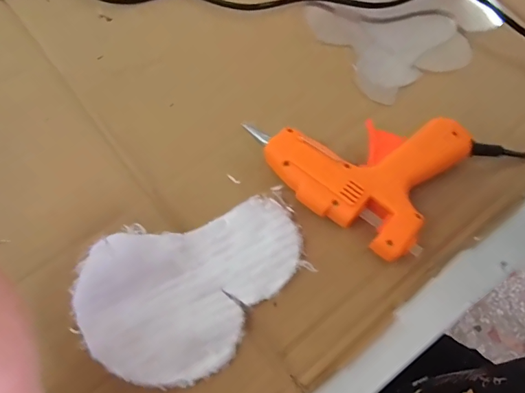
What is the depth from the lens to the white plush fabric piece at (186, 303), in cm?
25.0
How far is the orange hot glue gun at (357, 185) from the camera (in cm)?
28.5
